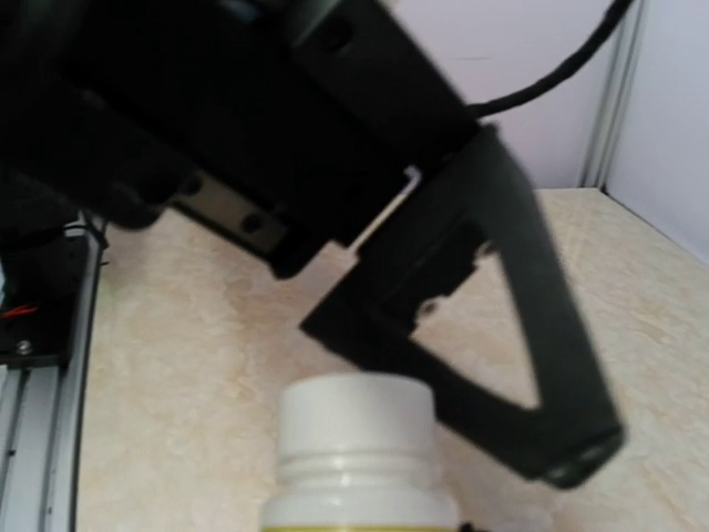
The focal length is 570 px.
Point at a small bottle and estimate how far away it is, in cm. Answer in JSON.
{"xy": [358, 464], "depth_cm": 8.0}
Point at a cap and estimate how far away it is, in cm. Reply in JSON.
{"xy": [352, 412], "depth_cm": 8.6}
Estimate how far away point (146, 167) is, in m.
0.101
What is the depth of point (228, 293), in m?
0.519
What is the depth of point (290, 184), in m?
0.126
